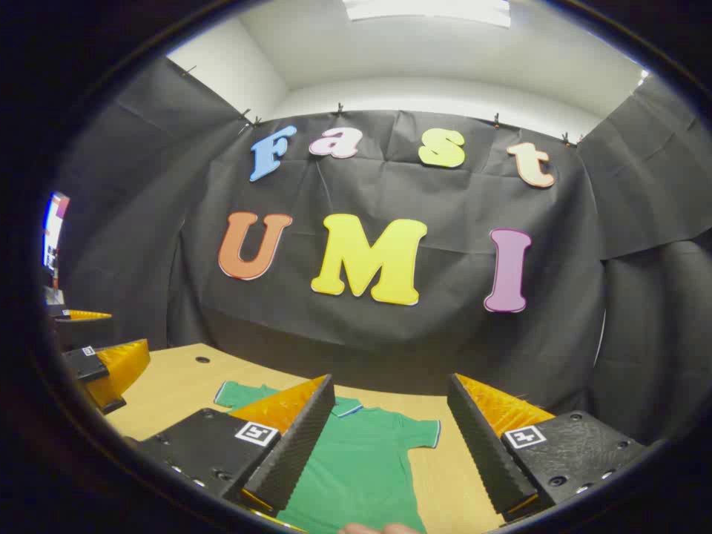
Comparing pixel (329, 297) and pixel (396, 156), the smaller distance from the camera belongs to pixel (329, 297).
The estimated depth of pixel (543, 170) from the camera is 715 mm.
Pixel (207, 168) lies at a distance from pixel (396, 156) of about 924 mm.
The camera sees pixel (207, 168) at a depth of 922 mm.
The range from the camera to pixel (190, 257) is 859 mm.
